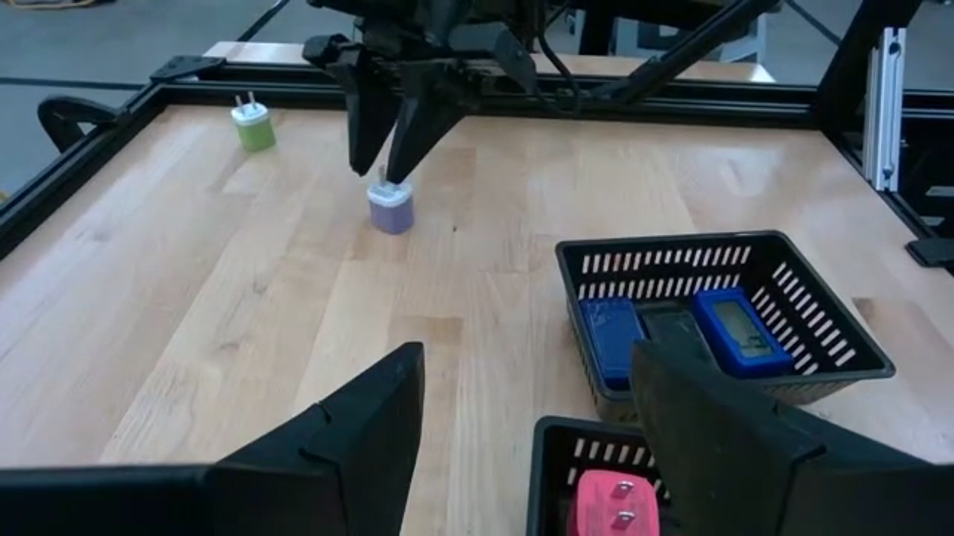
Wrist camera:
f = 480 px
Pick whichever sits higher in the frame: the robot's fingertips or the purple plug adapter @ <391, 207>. In the frame, the purple plug adapter @ <391, 207> appears higher than the robot's fingertips.
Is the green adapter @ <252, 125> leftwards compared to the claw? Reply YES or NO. YES.
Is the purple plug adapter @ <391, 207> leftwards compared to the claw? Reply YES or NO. YES.
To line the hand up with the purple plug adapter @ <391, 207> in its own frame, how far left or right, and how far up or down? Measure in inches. It's 3.1 inches to the left and 0.9 inches down in the gripper's frame.
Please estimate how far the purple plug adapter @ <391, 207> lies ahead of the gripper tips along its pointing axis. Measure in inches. 10.4 inches in the pointing direction.
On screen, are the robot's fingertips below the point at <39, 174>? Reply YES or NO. YES.
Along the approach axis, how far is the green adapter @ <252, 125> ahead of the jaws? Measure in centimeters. Approximately 37.5 centimeters.
